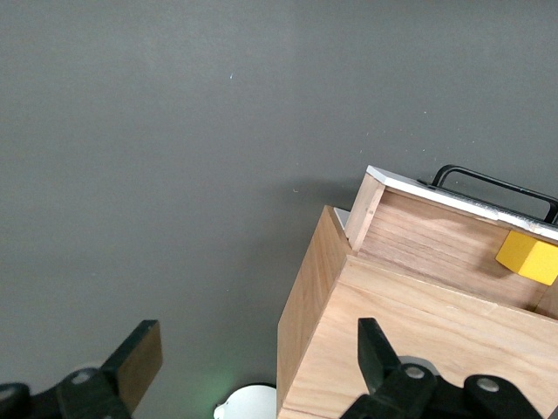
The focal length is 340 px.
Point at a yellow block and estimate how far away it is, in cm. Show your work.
Location: (532, 257)
Edge pixels: (523, 276), (536, 238)
Apparent size = √((536 − 523)² + (276 − 238)²) = 40 px
Actual size ≈ 5.0 cm
Depth = focal length × actual size / apparent size = 340 × 5.0 / 40 = 42.5 cm
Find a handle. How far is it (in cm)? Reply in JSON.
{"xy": [494, 181], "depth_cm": 40.1}
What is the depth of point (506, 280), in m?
0.48
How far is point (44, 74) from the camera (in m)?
0.51
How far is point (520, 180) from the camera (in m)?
0.57
